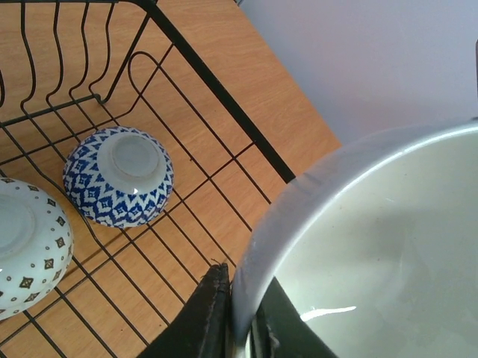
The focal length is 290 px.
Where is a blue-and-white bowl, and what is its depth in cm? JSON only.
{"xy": [118, 177], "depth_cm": 27.9}
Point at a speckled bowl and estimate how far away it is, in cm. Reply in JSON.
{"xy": [35, 231], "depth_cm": 21.9}
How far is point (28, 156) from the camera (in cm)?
30.1
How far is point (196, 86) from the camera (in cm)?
51.2
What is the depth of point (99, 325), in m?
0.28
